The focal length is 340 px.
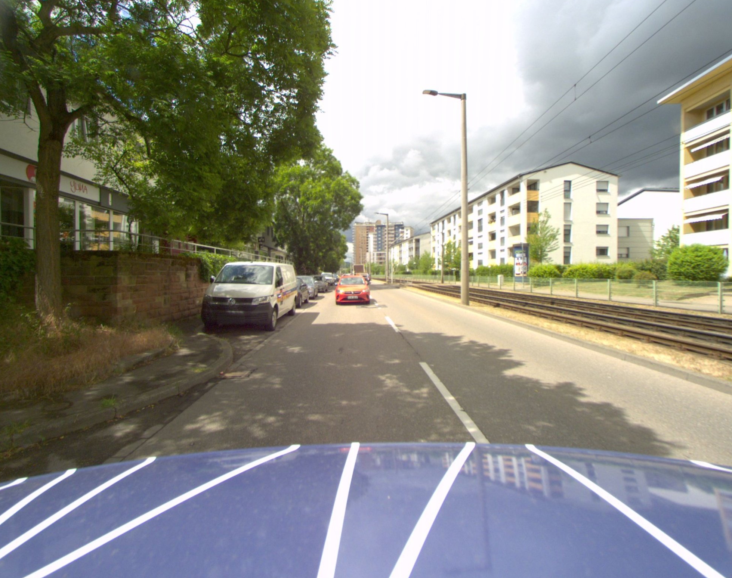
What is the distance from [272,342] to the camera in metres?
8.47

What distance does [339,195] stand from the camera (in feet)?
97.9

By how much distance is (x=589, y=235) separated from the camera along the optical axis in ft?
140

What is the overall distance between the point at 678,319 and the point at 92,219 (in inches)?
836

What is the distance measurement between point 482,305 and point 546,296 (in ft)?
24.6

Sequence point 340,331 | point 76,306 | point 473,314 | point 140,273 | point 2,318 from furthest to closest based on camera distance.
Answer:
point 473,314 → point 340,331 → point 140,273 → point 76,306 → point 2,318

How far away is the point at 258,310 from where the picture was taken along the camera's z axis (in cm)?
866

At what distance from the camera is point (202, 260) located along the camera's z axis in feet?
35.0

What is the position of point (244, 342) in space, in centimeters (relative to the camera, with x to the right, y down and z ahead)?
(-302, 131, 836)

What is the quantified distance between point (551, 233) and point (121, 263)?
4549 cm

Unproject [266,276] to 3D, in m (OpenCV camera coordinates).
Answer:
(-3.14, -0.40, 10.56)

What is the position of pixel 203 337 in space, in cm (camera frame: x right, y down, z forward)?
(-429, 127, 889)

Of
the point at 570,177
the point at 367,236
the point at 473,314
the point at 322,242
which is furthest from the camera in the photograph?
the point at 367,236

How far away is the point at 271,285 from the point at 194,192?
5.65 metres

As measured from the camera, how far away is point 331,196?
95.0 ft

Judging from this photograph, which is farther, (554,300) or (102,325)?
(554,300)

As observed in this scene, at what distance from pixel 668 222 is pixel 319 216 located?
1696 inches

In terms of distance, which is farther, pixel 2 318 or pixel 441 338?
pixel 441 338

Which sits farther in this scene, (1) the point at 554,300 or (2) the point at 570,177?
(2) the point at 570,177

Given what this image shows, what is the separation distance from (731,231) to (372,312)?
25615 millimetres

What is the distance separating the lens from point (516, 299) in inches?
821

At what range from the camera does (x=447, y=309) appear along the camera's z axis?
14607mm

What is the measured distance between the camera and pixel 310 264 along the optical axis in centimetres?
3458
